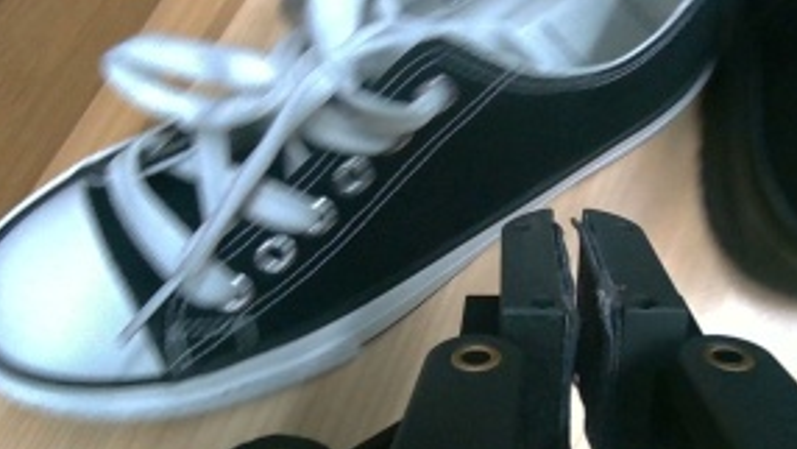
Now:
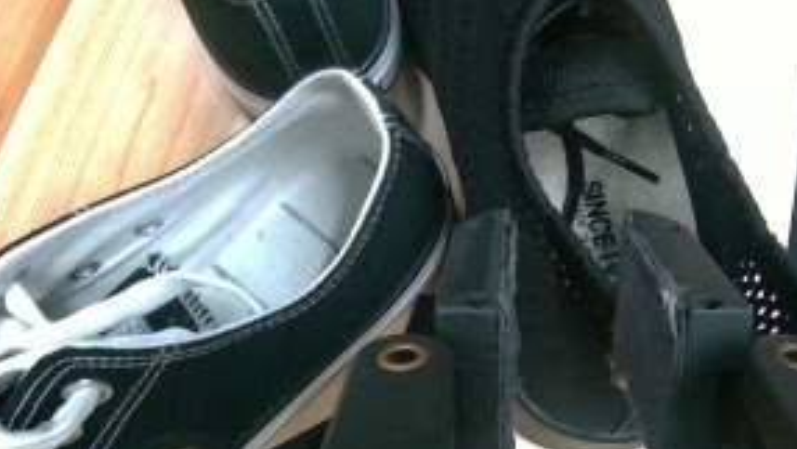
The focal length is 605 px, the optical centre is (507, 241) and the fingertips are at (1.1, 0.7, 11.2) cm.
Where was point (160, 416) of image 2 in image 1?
[463, 153]
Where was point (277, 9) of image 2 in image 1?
out of view
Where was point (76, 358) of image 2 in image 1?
[444, 53]
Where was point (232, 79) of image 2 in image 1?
out of view
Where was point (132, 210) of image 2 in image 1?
out of view
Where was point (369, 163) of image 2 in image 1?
[634, 9]
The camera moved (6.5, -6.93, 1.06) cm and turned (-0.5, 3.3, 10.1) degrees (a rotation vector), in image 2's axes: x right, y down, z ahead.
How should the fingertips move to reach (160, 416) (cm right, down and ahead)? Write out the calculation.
Match in image 1: (463, 153)
Lens distortion: small
Without the rotation = (463, 153) rotated by (0.5, -3.3, -10.1) degrees = (413, 159)
Parallax in y = 159 − 416 = -257 px
Pixels from centre = 159 − 241 = -82 px
Depth = (focal length × move down − pixels from centre × move ahead) / parallax = (605 × (-6.93) − (-82) × 1.06) / (-257) = (-4192.65 − (-86.92)) / (-257) = -4105.73 / (-257) = 16.0 cm
Right of the camera = (x − centre x) × depth / focal length = (160 − 507) × 16.0 / 605 = -9.2 cm
Down from the camera = (y − centre y) × depth / focal length = (416 − 241) × 16.0 / 605 = 4.6 cm
Offset = (right, down, depth) − fingertips = (-9.2, 4.6, 16.0) − (1.1, 0.7, 11.2) = (-10.3, 3.9, 4.8) cm
Between the fingers? no
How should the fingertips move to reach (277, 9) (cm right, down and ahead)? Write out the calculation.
Match in image 1: out of view, so can't triangulate
Depth by eye ≈ 16.0 cm
Right of the camera = (x − centre x) × depth / focal length = (277 − 507) × 16.0 / 605 = -6.1 cm
Down from the camera = (y − centre y) × depth / focal length = (9 − 241) × 16.0 / 605 = -6.1 cm
Offset = (right, down, depth) − fingertips = (-6.1, -6.1, 16.0) − (1.1, 0.7, 11.2) = (-7.2, -6.8, 4.8) cm
Between the fingers? no
